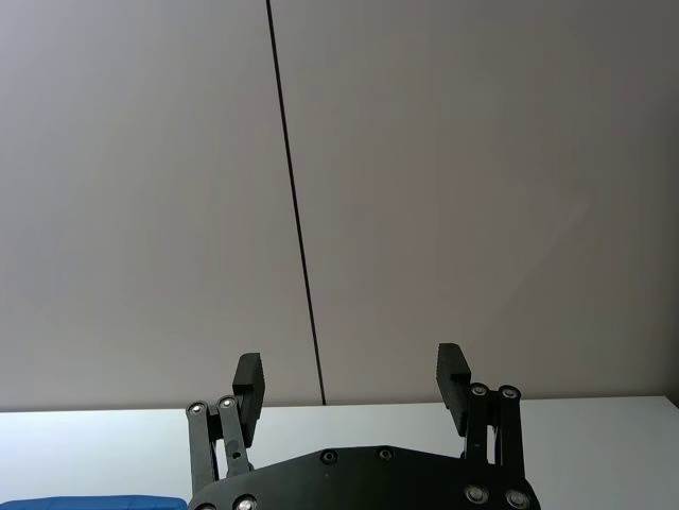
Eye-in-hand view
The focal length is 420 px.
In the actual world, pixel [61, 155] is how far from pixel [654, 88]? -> Around 66.2 cm
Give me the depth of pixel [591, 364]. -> Around 49.2 cm
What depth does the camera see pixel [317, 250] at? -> Around 50.5 cm
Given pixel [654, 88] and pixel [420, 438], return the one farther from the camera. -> Pixel [420, 438]
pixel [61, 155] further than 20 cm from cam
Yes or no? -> Yes
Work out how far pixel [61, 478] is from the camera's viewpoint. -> Around 48.4 cm
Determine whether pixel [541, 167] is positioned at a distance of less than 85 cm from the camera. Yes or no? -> Yes
